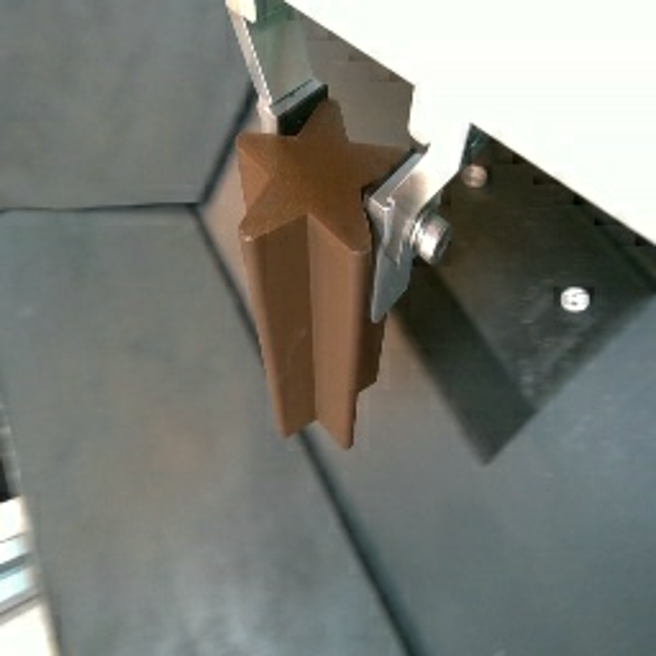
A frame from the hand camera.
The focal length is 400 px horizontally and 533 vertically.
What's the distance from my viewpoint to the spot at [83, 193]?
A) 39.8 cm
B) 65.7 cm
C) 108.4 cm
A)
the depth at the spot at [421, 224]?
A) 10.8 cm
B) 20.2 cm
C) 37.8 cm
D) 5.8 cm
A)
Verify: the spot at [516, 260] has smaller depth from the camera than the spot at [183, 73].
A) Yes
B) No
A)
